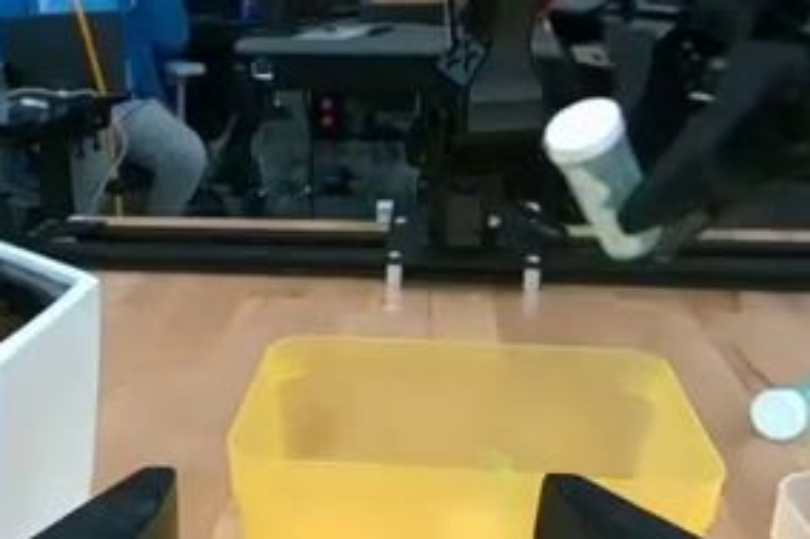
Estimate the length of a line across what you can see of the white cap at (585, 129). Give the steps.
Actual size ≈ 3.0 cm
Opposite edges: (547, 149), (621, 112)
Size in pixels = √((621 − 547)² + (149 − 112)²) = 83 px
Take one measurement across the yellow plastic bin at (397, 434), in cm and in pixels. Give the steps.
Actual size ≈ 17.9 cm
Opposite edges: (233, 464), (720, 488)
Size in pixels = √((720 − 233)² + (488 − 464)²) = 488 px
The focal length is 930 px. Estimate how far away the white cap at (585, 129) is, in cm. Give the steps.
Distance = focal length × actual size ÷ size in pixels = 930 × 3.0 ÷ 83 = 33.6 cm
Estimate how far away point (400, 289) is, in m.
0.731
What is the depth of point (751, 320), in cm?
65.3
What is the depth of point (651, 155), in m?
0.371
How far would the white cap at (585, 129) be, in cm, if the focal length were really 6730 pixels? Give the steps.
Distance = focal length × actual size ÷ size in pixels = 6730 × 3.0 ÷ 83 = 243.3 cm
